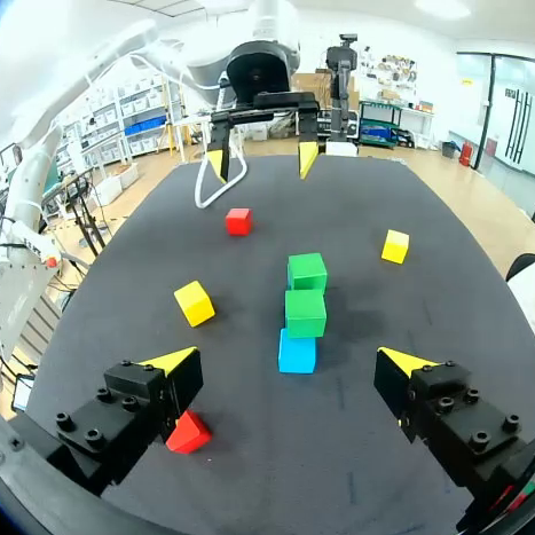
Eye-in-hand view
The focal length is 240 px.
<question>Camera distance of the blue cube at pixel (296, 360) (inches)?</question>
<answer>7.4 in</answer>
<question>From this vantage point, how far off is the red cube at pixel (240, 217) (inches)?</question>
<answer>13.3 in</answer>
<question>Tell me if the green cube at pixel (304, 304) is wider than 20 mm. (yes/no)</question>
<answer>yes</answer>
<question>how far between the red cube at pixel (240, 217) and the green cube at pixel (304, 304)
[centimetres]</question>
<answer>20.1 cm</answer>
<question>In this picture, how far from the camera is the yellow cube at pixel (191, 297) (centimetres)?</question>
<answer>22.6 cm</answer>
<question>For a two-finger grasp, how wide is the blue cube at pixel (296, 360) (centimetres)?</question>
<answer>3.0 cm</answer>
